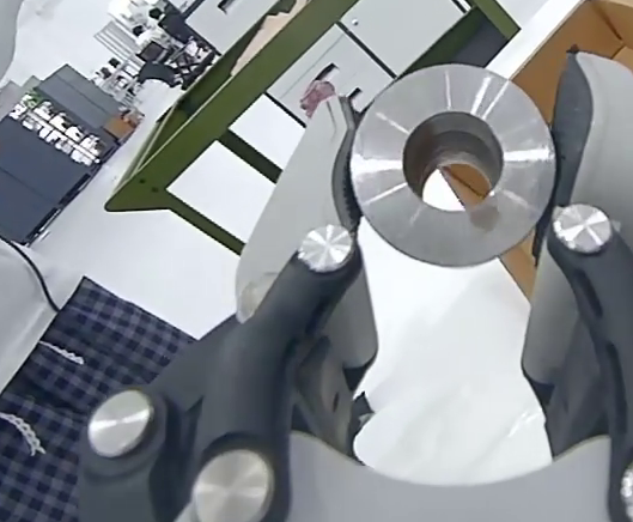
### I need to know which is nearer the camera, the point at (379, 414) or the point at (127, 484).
the point at (127, 484)

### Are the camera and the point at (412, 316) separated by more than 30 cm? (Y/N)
Y

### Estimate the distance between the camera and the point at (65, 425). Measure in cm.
79.6 cm

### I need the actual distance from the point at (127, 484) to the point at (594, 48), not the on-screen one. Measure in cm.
50.5 cm

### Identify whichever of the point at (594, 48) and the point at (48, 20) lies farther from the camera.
the point at (48, 20)

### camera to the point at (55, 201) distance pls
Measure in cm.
595.0 cm

